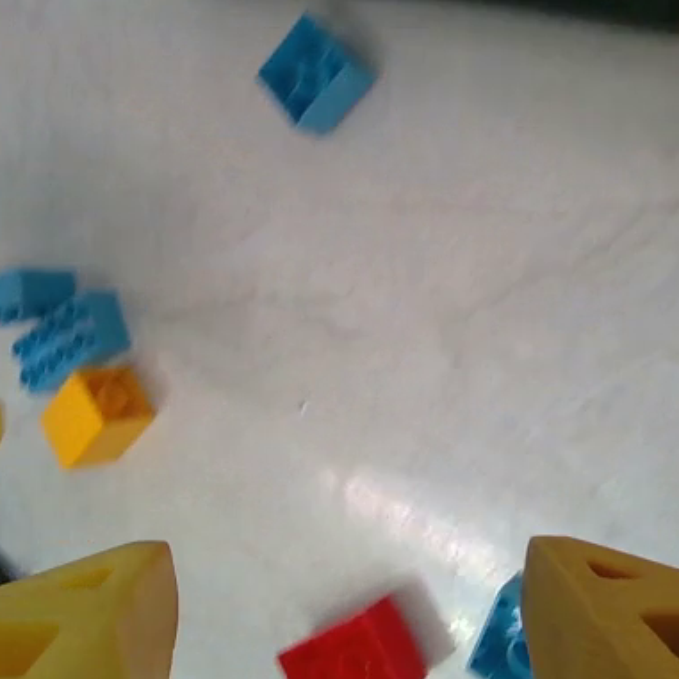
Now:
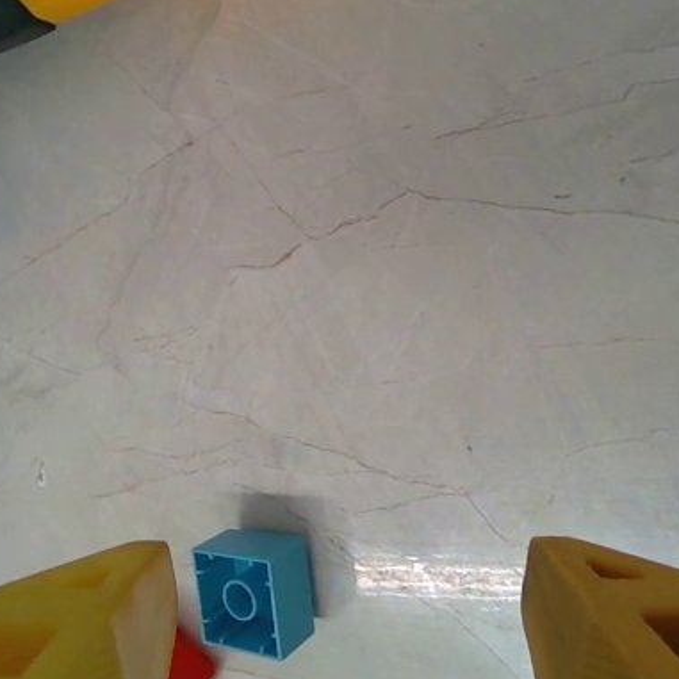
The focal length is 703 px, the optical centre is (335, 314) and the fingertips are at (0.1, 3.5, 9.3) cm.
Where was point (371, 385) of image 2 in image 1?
out of view
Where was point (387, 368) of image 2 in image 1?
out of view
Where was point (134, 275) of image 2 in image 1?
[528, 291]
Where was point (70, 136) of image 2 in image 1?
[520, 118]
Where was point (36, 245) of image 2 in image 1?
[414, 195]
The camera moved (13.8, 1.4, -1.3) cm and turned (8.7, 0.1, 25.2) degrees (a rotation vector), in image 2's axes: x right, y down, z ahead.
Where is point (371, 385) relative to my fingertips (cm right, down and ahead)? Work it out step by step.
In image 1: out of view, so can't triangulate
Depth: about 20.9 cm
Right of the camera = (x - centre x) * depth / focal length = (371 - 335) * 20.9 / 703 = 1.1 cm
Down from the camera = (y - centre y) * depth / focal length = (385 - 314) * 20.9 / 703 = 2.1 cm
Offset = (right, down, depth) - fingertips = (1.1, 2.1, 20.9) - (0.1, 3.5, 9.3) = (1.0, -1.4, 11.6) cm
Would closing now pinch that exact spot? no
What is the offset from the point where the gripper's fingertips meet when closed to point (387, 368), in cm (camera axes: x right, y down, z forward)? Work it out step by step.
In image 1: out of view, so can't triangulate
Depth: about 20.5 cm
Right of the camera = (x - centre x) * depth / focal length = (387 - 335) * 20.5 / 703 = 1.5 cm
Down from the camera = (y - centre y) * depth / focal length = (368 - 314) * 20.5 / 703 = 1.6 cm
Offset = (right, down, depth) - fingertips = (1.5, 1.6, 20.5) - (0.1, 3.5, 9.3) = (1.4, -1.9, 11.2) cm
Would closing now pinch that exact spot? no
